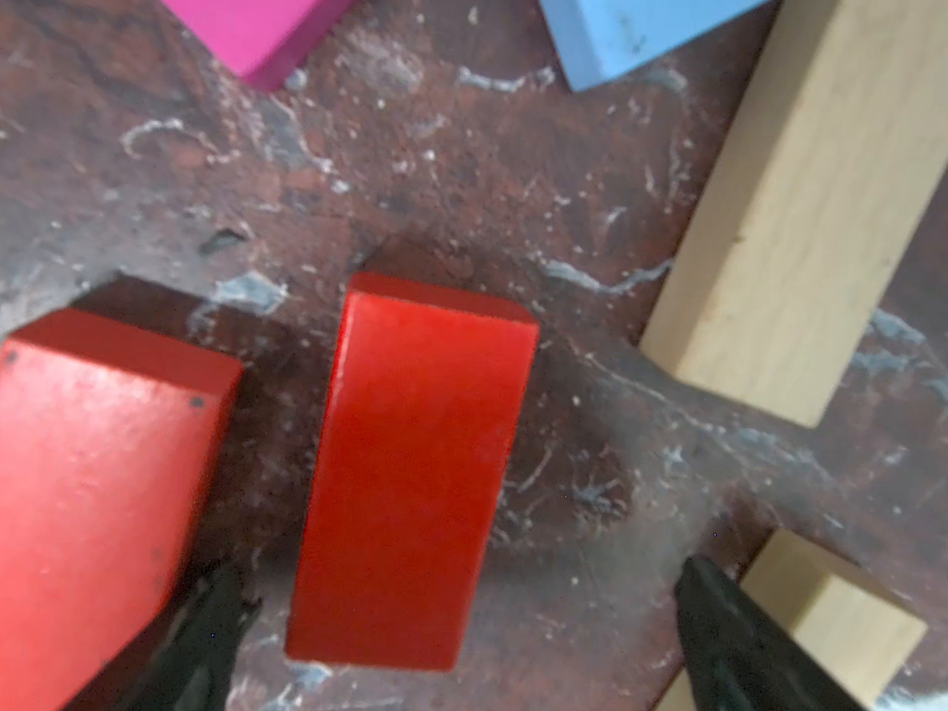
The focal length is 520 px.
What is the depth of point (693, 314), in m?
0.085
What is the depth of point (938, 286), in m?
0.104
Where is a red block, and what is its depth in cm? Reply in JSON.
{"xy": [417, 466], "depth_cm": 8.1}
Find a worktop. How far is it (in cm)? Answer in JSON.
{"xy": [450, 171], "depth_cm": 8.7}
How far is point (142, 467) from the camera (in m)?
0.075
